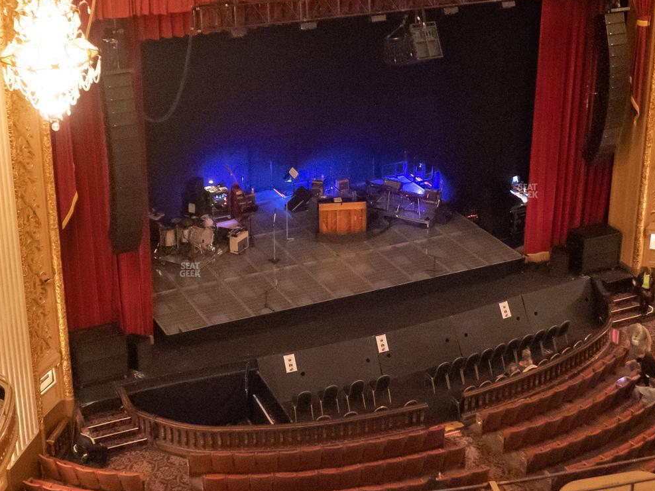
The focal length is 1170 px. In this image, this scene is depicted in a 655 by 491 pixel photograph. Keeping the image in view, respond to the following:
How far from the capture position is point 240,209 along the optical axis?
646 inches

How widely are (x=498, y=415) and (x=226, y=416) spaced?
10.2 ft

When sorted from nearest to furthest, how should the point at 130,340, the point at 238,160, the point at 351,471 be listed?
the point at 351,471 < the point at 130,340 < the point at 238,160

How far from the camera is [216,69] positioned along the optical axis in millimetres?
15653

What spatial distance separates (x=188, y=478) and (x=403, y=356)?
344 cm

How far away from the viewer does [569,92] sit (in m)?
15.7

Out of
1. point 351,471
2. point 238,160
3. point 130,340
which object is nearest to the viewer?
point 351,471

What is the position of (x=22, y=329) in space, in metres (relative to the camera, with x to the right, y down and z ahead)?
(-2.99, 0.83, 11.63)

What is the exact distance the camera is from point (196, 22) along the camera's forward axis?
40.9 ft

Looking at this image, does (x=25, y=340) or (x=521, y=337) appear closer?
(x=25, y=340)

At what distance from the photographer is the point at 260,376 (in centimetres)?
1355

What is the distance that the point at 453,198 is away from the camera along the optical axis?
17533mm

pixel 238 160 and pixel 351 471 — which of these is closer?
pixel 351 471

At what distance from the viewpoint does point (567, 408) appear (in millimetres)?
13210

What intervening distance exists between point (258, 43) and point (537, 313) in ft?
17.0

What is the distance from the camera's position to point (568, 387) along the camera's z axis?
536 inches

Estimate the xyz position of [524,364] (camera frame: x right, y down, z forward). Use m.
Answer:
(2.45, 1.47, 14.56)

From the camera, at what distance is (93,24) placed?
38.4 ft

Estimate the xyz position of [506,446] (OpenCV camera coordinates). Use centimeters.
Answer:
(190, 213, 1248)

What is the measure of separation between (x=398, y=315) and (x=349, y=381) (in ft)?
4.39

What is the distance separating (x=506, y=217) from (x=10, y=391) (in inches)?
323

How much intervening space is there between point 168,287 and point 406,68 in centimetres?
475

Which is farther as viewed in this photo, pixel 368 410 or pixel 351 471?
pixel 368 410
